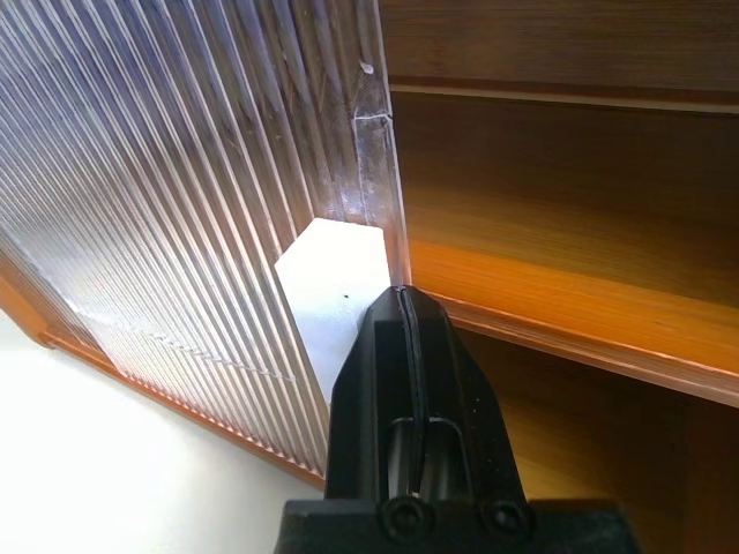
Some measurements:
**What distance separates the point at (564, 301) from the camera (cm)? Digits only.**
25.9

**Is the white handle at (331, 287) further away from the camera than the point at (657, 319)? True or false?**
false

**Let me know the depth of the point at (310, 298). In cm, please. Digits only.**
11.0

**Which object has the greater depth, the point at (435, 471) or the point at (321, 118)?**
point at (321, 118)

